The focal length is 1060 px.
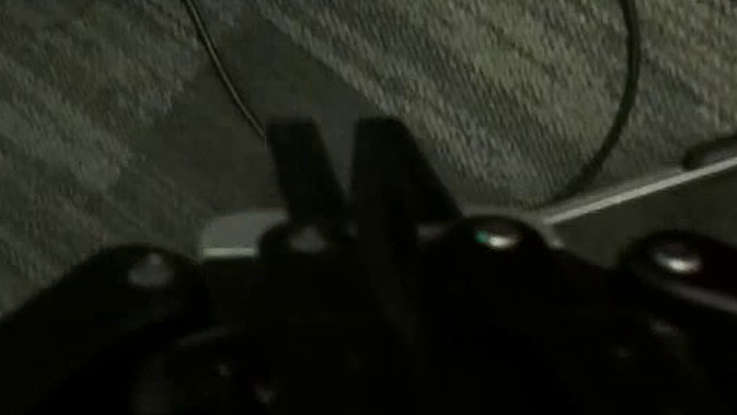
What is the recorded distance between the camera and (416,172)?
0.155 metres

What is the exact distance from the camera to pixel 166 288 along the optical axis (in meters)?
0.116

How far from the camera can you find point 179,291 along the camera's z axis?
0.382ft

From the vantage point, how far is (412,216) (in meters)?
0.143

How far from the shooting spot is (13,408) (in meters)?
0.094

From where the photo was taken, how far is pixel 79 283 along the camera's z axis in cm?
11.5

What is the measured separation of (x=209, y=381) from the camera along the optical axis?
123 mm

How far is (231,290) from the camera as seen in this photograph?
0.417 ft

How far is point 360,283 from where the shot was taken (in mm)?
121
